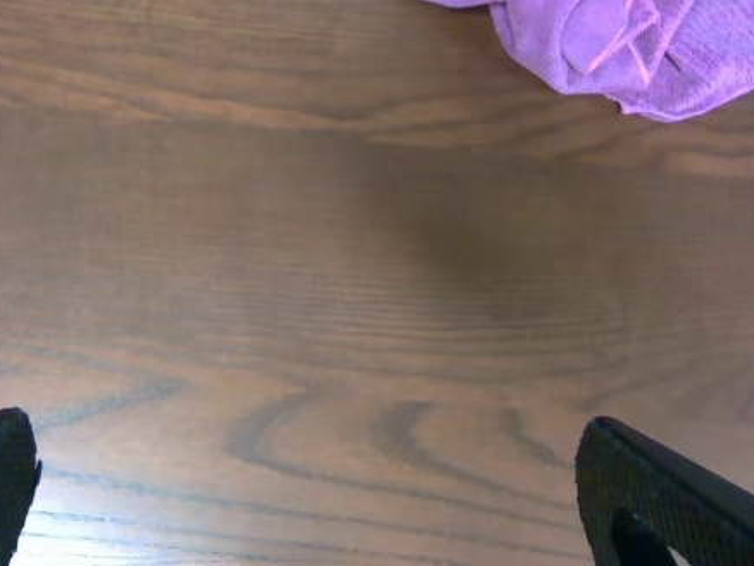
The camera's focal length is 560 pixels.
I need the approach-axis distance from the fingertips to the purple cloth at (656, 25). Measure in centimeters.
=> 36.4 cm
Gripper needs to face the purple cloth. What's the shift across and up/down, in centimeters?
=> Right 25.5 cm, up 5.5 cm
